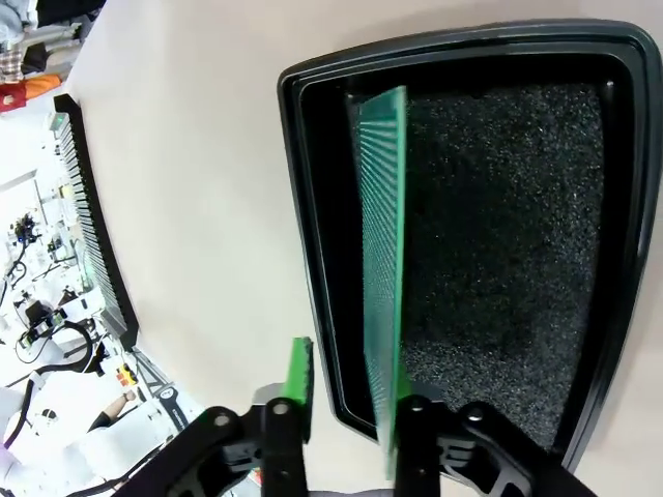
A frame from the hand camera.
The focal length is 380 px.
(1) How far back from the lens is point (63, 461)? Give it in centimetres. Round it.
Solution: approx. 62 cm
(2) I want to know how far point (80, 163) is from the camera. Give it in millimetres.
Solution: approx. 524 mm
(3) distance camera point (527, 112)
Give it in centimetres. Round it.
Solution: approx. 11 cm
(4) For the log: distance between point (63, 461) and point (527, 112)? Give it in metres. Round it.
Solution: approx. 1.02 m
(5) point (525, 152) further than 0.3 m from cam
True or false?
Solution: false
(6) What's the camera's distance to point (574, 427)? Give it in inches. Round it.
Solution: approx. 5 in
